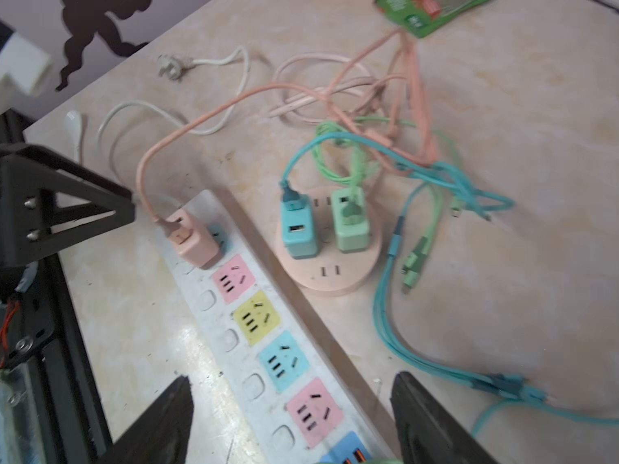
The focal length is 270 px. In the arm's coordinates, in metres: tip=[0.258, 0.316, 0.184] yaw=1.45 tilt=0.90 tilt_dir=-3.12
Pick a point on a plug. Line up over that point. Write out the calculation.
Plug: pixel (350, 219)
Spot straight below the gripper: (319, 373)
Offset right in the picture ≈ 0.033 m
Offset up in the picture ≈ 0.103 m
Picture right, in the arm's axes = (cos(yaw), sin(yaw)) = (cos(1.45), sin(1.45)) = (0.121, 0.993)
Picture up, in the arm's axes = (-sin(yaw), cos(yaw)) = (-0.993, 0.121)
Move = offset right × picture right + offset up × picture up = 0.033 × (0.121, 0.993) + 0.103 × (-0.993, 0.121) = (-0.098, 0.045) m
New position = tip + move = (0.258, 0.316) + (-0.098, 0.045) = (0.160, 0.361) m
Length of the move = √((-0.098)² + 0.045²) = 0.108 m
Already lined up (within 0.02 m)? 0.108 ≥ 0.02, so no
